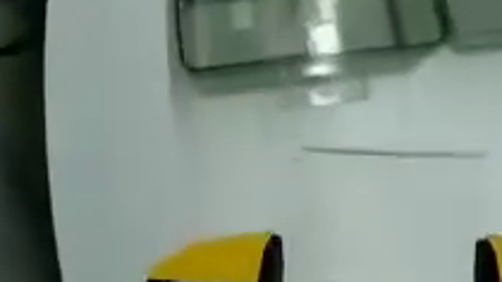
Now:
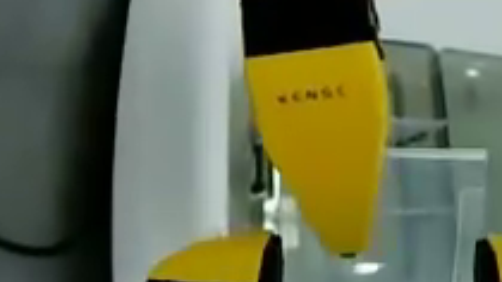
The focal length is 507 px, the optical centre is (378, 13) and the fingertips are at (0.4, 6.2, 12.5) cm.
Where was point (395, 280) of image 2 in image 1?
[372, 42]
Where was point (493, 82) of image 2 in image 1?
out of view
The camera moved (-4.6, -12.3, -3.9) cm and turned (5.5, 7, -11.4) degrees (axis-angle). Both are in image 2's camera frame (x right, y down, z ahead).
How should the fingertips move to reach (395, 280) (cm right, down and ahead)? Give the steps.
In image 1: (372, 42)
Lens distortion: too large to triangulate
Depth: about 27.7 cm
Right of the camera: about 1.0 cm
Down from the camera: about 16.3 cm
From the fingertips = (right, down, depth) - fingertips = (1.0, 16.3, 27.7) - (0.4, 6.2, 12.5) = (0.6, 10.1, 15.2) cm
Would closing now pinch that exact spot? no
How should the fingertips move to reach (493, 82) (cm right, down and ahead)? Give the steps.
In image 1: out of view, so can't triangulate
Depth: about 35.9 cm
Right of the camera: about 8.3 cm
Down from the camera: about 5.0 cm
From the fingertips = (right, down, depth) - fingertips = (8.3, 5.0, 35.9) - (0.4, 6.2, 12.5) = (7.9, -1.2, 23.4) cm
Would closing now pinch that exact spot? no
